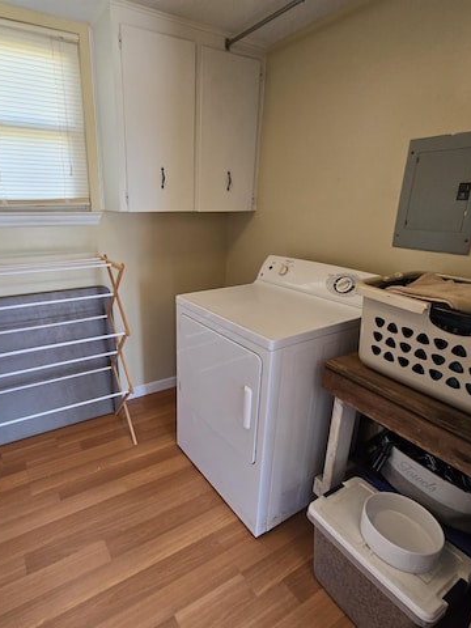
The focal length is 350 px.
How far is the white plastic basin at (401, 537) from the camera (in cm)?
119.2
